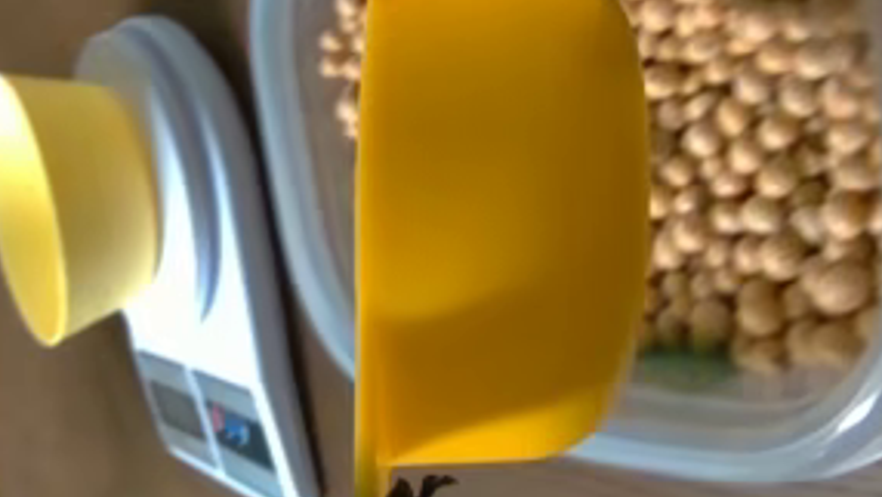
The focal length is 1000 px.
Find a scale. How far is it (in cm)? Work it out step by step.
Pixel: (208, 322)
Endpoints: (146, 18), (238, 490)
Size in the image = sqrt((238 - 146)^2 + (490 - 18)^2) = 481 px
Actual size ≈ 21.8 cm
Distance from the camera = focal length * actual size / size in the image = 1000 * 21.8 / 481 = 45.3 cm
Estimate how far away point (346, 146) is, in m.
0.241
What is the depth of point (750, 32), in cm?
15.8
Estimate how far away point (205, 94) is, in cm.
40.2
